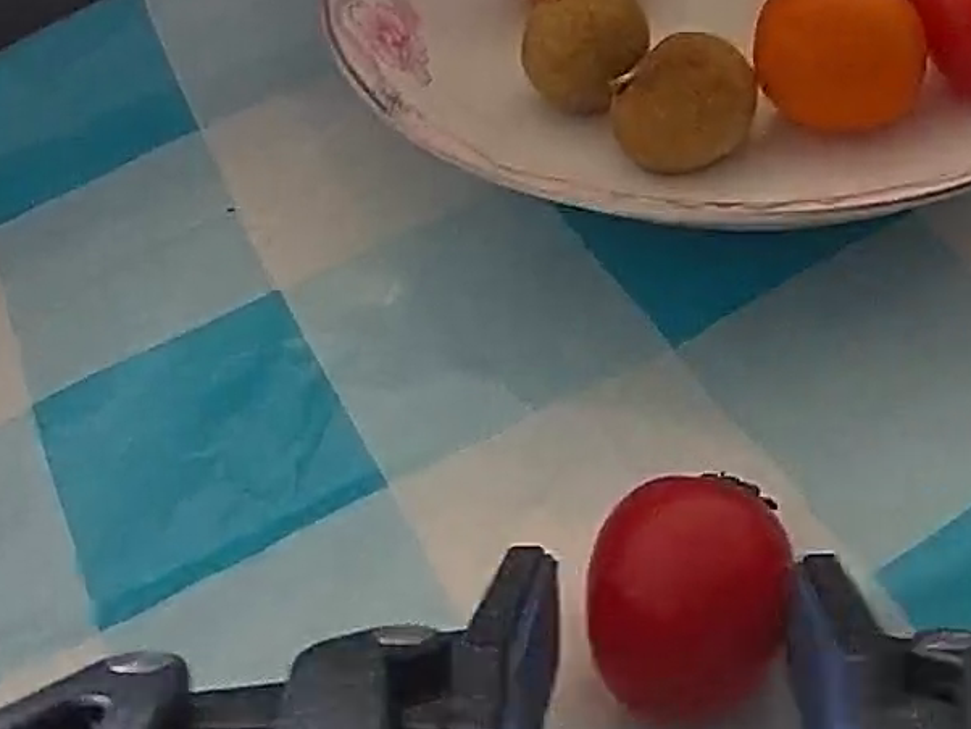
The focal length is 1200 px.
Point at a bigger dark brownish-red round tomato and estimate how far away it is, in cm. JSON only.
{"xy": [694, 560], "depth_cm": 14.4}
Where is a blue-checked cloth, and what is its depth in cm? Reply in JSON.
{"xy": [120, 341], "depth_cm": 22.0}
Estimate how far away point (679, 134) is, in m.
0.220
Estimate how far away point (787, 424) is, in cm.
20.0
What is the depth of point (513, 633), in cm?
11.8
